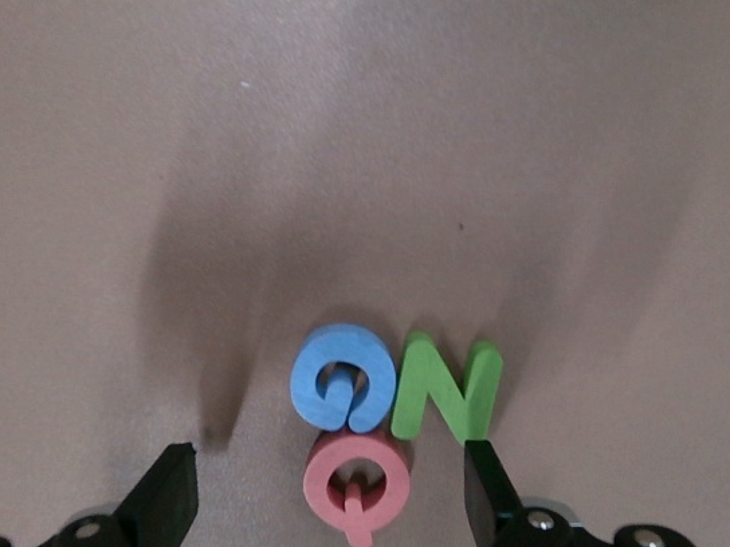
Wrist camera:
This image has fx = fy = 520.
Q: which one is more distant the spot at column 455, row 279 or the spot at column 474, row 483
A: spot at column 455, row 279
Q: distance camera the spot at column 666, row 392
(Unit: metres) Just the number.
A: 0.166
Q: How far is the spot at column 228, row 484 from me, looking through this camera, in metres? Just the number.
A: 0.166
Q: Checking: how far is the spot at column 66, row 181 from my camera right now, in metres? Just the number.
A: 0.147
